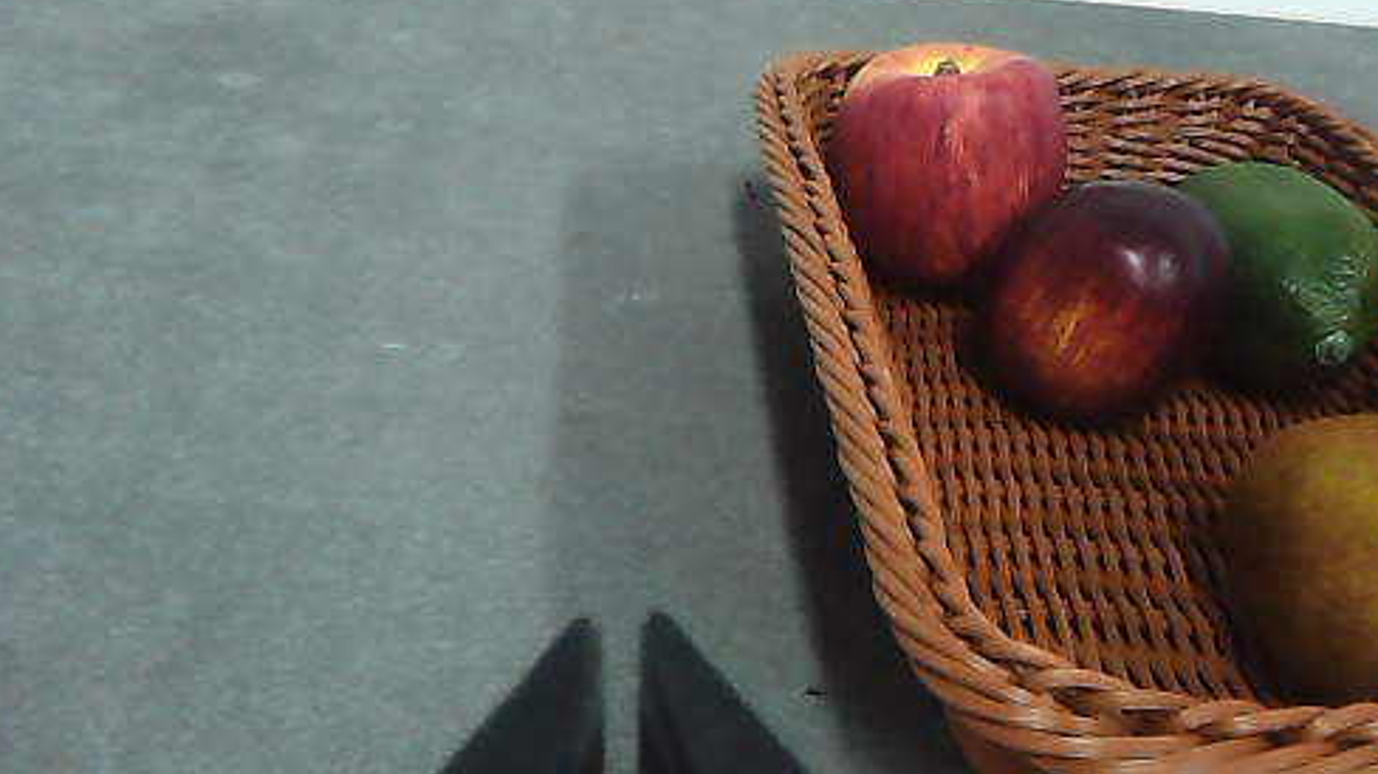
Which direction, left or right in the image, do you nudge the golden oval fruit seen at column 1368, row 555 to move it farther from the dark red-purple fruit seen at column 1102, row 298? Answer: right
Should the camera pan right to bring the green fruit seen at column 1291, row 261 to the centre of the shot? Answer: yes
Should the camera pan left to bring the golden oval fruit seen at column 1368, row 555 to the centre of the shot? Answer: no
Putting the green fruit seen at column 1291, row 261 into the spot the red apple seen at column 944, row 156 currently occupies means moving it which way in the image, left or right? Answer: left
